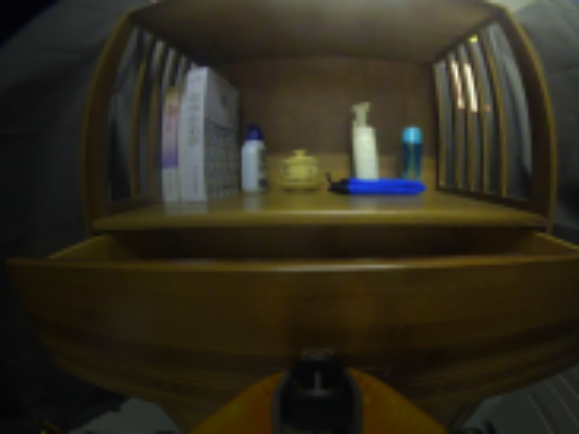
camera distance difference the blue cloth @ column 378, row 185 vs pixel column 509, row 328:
29.2 centimetres
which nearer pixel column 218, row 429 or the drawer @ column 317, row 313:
pixel column 218, row 429
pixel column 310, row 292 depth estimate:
13.0 centimetres
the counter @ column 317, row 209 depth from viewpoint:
25.8 centimetres
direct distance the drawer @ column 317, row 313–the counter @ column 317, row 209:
14.2 centimetres
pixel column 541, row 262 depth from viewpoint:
11.2 centimetres
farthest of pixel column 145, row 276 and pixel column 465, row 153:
pixel column 465, row 153
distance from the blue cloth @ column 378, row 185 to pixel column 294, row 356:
34.0 centimetres
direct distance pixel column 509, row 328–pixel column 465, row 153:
40.2 centimetres
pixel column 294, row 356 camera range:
13.7 centimetres
